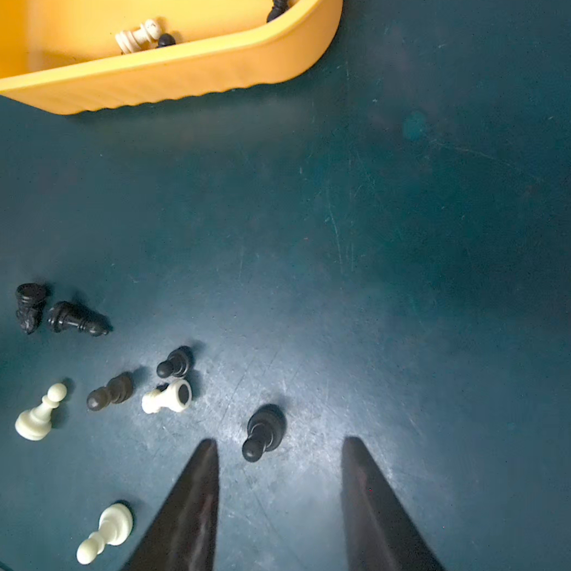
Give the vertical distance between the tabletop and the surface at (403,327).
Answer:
It's 0.0 cm up.
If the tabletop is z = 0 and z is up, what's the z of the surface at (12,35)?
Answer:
Its height is 2.6 cm.
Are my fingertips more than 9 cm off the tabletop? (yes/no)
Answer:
yes
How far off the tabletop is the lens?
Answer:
It's 21.9 cm up.
